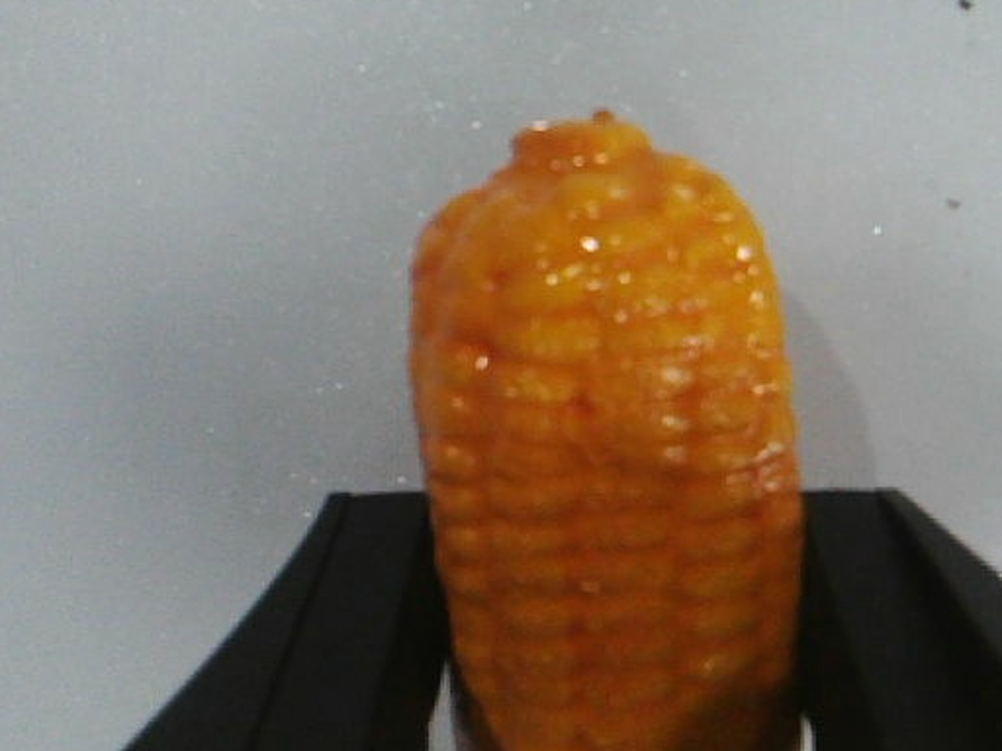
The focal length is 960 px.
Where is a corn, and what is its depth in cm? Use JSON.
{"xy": [597, 364], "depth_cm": 8.8}
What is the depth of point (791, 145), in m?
0.135
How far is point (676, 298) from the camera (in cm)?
8.9
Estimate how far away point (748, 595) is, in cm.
9.4
